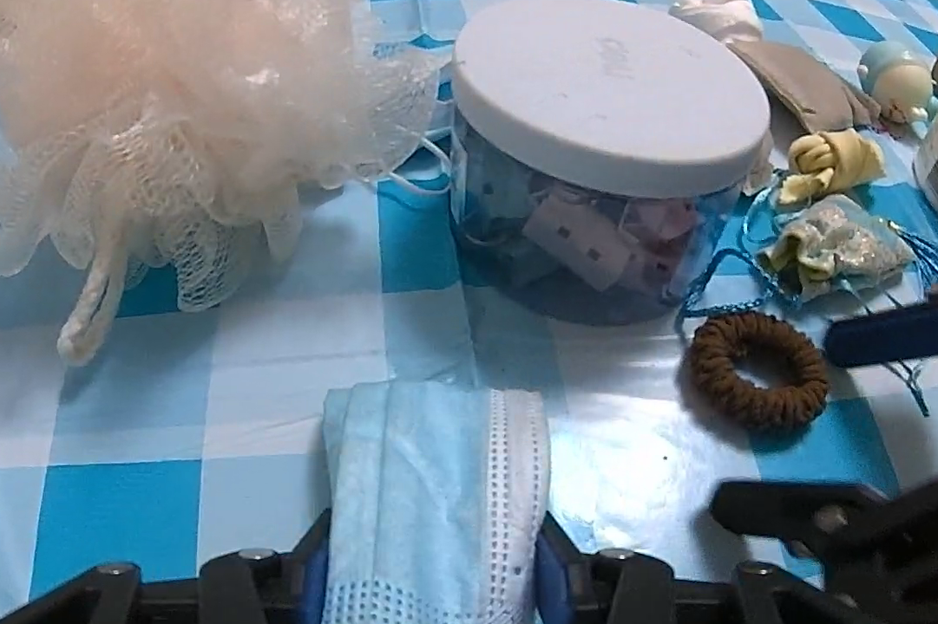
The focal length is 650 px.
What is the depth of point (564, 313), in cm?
19.8
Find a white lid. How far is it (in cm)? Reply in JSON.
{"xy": [611, 96], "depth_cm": 15.7}
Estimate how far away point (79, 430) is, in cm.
17.8
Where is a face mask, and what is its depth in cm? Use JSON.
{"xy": [437, 471], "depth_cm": 13.0}
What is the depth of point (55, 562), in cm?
15.5
